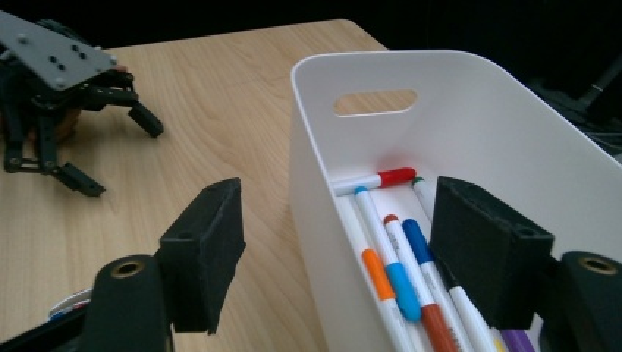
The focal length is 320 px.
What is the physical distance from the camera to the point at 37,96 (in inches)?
10.63

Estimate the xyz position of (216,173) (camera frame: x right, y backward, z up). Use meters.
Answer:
(-0.102, -0.346, 0.003)

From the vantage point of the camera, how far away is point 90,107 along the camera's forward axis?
1.126 ft

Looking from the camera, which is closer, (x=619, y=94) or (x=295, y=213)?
(x=295, y=213)

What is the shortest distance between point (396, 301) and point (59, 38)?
0.346 metres

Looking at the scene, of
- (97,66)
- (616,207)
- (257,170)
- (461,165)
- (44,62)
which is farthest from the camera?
(257,170)

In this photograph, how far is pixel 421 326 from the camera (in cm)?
25.7

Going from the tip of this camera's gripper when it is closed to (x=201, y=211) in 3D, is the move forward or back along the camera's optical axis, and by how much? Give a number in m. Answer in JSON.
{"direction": "back", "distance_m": 0.038}

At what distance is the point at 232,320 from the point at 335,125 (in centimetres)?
18.8

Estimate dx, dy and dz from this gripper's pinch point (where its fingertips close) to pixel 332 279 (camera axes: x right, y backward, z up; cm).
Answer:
(0.4, -7.6, -5.4)

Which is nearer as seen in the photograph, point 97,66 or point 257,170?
point 97,66

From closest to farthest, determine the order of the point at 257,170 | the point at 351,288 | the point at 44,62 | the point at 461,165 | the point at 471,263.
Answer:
the point at 471,263
the point at 351,288
the point at 44,62
the point at 461,165
the point at 257,170

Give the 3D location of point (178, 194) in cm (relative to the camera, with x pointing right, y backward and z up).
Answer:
(-13.4, -32.3, -1.9)

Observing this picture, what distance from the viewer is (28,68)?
25.0 centimetres

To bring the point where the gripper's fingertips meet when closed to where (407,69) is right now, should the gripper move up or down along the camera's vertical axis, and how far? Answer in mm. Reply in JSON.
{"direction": "up", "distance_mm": 97}

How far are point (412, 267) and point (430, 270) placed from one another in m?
0.016

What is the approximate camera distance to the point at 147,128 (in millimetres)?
357

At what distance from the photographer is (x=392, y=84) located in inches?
10.96

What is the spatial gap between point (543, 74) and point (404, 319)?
217.0 cm

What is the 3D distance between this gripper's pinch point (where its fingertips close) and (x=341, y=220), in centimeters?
3.6

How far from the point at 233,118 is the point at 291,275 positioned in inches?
8.71

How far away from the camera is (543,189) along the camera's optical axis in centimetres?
24.0

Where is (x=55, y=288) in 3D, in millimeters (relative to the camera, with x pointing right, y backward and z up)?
(-203, -252, -89)

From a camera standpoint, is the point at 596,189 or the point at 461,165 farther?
the point at 461,165

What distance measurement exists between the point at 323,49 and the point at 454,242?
522 mm

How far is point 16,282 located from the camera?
0.825ft

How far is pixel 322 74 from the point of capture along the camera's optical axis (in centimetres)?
24.8
